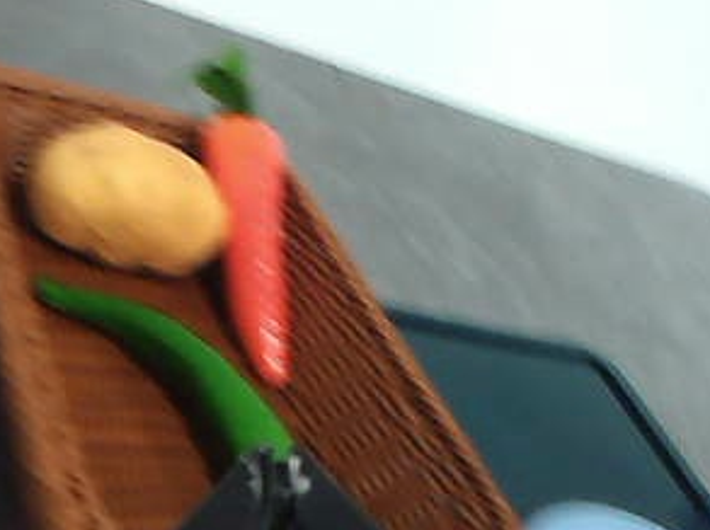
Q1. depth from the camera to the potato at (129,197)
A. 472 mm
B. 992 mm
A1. A

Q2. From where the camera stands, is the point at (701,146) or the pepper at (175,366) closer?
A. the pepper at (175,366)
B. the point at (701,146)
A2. A

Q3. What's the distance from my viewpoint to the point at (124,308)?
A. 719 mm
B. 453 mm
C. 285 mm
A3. B

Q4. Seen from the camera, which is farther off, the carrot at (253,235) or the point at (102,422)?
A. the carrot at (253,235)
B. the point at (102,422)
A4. A

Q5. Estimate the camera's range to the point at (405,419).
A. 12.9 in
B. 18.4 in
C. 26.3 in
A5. B

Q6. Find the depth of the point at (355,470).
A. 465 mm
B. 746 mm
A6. A

